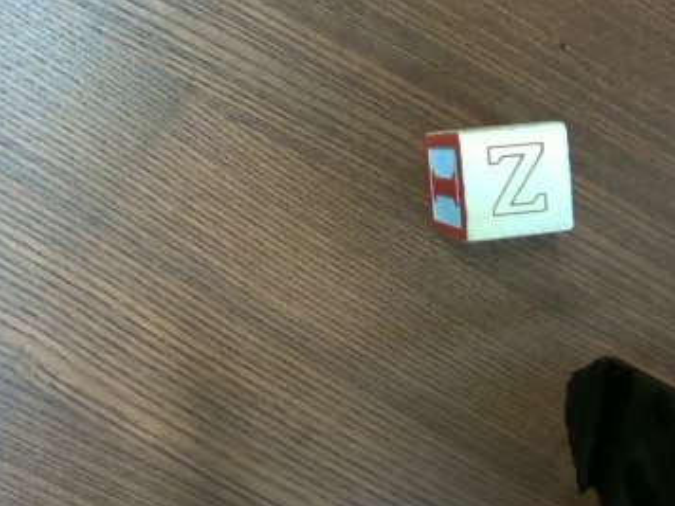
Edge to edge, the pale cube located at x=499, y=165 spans 3.7 cm.
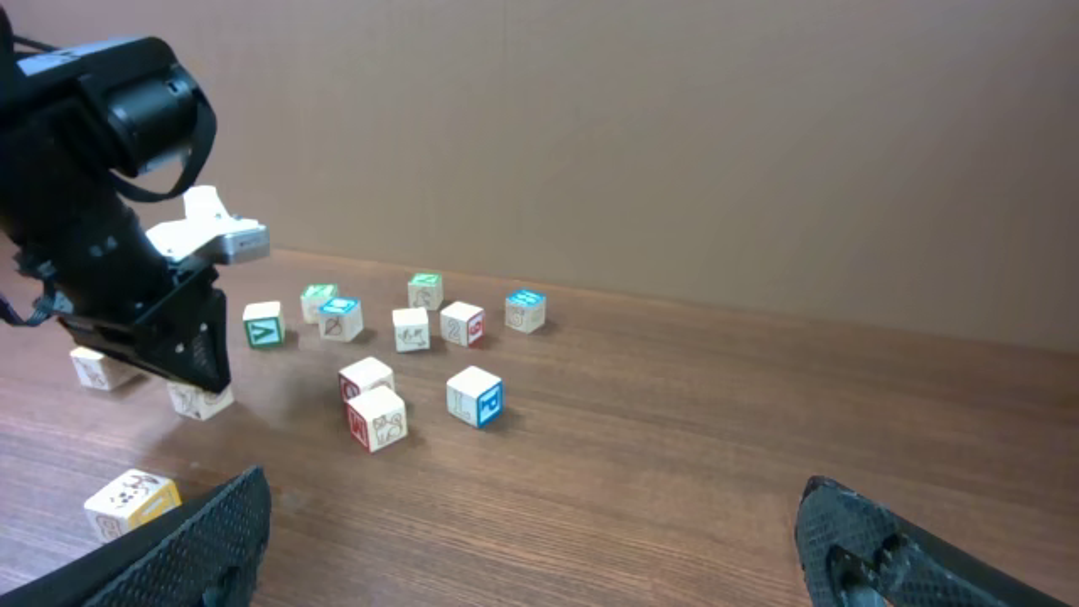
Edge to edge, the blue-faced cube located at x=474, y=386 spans 4.5 cm.
